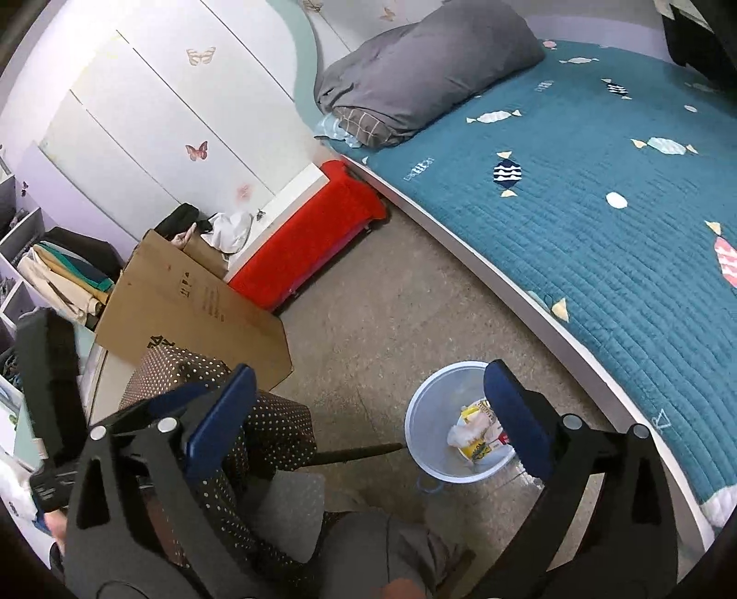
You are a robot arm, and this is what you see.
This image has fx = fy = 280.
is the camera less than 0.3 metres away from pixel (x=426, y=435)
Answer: no
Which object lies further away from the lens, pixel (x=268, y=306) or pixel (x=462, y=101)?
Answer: pixel (x=268, y=306)
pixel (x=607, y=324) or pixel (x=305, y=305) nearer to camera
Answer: pixel (x=607, y=324)
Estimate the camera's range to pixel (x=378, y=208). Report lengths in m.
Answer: 1.315 metres
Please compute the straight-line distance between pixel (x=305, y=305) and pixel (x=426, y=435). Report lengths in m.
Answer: 0.981 metres
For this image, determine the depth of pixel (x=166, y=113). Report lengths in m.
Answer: 0.942 metres
